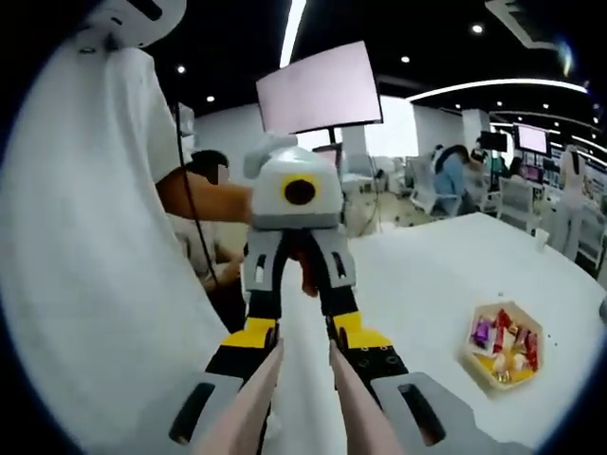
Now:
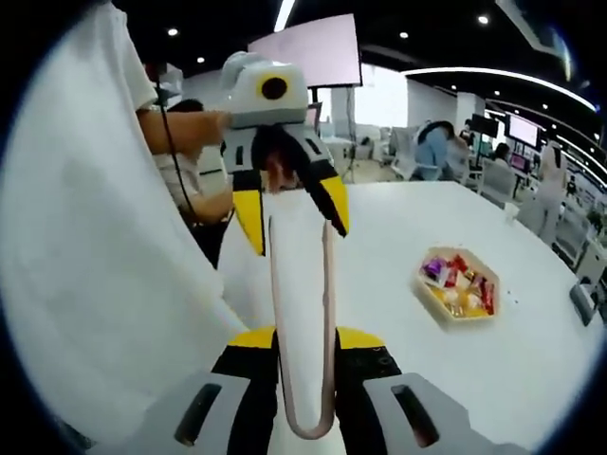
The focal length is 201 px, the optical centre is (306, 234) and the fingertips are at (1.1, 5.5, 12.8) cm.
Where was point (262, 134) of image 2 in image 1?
[287, 239]
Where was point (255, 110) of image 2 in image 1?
[280, 213]
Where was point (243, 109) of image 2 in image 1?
[266, 210]
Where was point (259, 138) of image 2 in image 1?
[284, 245]
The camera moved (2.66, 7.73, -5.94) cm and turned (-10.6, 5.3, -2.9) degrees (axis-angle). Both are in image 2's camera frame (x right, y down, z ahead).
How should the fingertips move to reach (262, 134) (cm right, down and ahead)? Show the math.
Match in image 1: (287, 239)
Lens distortion: too large to triangulate
Depth by eye ≈ 17.7 cm
Right of the camera ≈ -4.4 cm
Down from the camera ≈ -9.9 cm
From the fingertips = (right, down, depth) - fingertips = (-4.4, -9.9, 17.7) - (1.1, 5.5, 12.8) = (-5.5, -15.4, 4.9) cm
Would closing now pinch that exact spot? no
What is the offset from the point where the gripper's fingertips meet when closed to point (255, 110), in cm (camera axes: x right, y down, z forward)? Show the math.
Match in image 1: (280, 213)
Lens distortion: too large to triangulate
Depth by eye ≈ 15.2 cm
Right of the camera ≈ -4.6 cm
Down from the camera ≈ -11.2 cm
From the fingertips = (right, down, depth) - fingertips = (-4.6, -11.2, 15.2) - (1.1, 5.5, 12.8) = (-5.7, -16.7, 2.4) cm
Would closing now pinch that exact spot? no
